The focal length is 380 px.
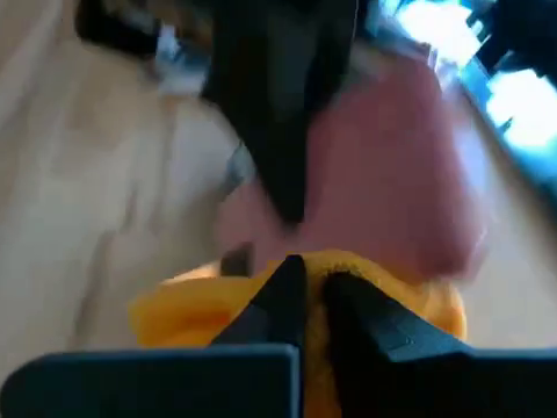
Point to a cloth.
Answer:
(413, 308)

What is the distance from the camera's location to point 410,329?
0.06 metres

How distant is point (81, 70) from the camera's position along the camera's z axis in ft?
1.16

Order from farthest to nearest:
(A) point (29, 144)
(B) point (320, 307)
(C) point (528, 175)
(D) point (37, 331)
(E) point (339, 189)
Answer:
(C) point (528, 175) > (A) point (29, 144) > (D) point (37, 331) > (E) point (339, 189) > (B) point (320, 307)

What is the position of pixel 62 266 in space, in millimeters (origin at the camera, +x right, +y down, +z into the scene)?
(-139, 37, 241)

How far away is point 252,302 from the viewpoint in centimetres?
7.5

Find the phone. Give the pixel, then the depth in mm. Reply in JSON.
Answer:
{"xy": [402, 174], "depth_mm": 120}

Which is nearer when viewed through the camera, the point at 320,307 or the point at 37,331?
the point at 320,307

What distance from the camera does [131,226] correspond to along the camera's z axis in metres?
0.27

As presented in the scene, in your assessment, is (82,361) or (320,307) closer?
(82,361)

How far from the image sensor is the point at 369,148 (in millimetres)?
130

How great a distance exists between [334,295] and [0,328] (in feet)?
0.71

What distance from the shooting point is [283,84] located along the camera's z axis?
0.14 m

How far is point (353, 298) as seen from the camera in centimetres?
7.5

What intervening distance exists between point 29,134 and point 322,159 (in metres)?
0.26

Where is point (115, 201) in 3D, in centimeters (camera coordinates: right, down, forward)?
(-12.3, -0.6, 28.2)

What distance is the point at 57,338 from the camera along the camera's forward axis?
8.47 inches

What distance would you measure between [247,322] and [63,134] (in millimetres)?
303

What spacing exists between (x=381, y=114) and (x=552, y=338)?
352mm
